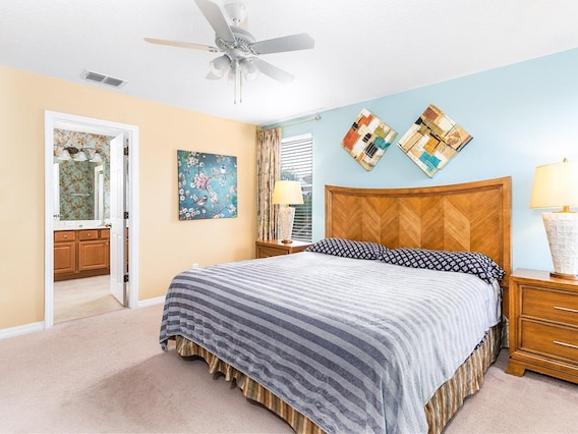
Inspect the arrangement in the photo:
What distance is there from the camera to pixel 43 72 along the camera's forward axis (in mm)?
3241

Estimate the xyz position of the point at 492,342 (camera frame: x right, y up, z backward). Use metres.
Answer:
(1.59, -0.98, -2.44)

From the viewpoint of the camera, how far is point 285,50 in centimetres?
208

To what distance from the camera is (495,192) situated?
2.88 meters

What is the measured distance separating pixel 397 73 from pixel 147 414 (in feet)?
11.2

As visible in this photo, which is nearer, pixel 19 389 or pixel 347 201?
pixel 19 389

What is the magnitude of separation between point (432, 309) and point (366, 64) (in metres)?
2.25

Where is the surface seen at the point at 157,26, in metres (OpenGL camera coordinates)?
(-0.96, 1.39, -2.37)

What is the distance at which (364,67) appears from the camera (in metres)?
2.98

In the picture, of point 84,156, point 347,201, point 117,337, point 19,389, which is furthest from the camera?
point 84,156

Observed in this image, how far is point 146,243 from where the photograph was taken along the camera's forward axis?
13.4ft

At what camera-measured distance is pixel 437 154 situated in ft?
10.8

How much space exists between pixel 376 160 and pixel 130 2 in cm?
277

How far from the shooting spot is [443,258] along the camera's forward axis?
2.74 metres

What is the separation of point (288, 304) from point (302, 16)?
1.92 meters

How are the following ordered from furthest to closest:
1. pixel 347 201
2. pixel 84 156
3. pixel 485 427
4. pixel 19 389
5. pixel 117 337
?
pixel 84 156, pixel 347 201, pixel 117 337, pixel 19 389, pixel 485 427

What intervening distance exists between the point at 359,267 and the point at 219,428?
166cm

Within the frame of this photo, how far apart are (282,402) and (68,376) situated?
1695 mm

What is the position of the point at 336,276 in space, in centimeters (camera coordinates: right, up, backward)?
(37, -46, -247)

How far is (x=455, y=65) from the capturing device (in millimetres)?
2903

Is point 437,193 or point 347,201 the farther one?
point 347,201

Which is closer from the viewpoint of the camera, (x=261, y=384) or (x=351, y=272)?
(x=261, y=384)

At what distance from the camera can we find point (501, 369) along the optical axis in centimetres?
242
